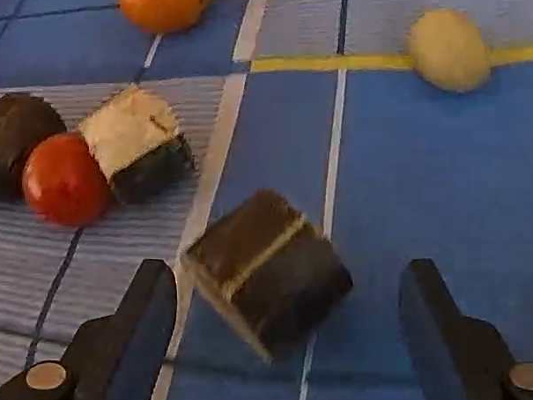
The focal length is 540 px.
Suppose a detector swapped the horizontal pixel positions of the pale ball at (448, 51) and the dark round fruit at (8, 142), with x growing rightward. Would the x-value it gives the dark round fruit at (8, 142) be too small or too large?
Too large
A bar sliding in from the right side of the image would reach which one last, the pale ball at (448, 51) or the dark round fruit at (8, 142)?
The dark round fruit
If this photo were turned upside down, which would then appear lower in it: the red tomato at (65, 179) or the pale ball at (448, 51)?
The pale ball
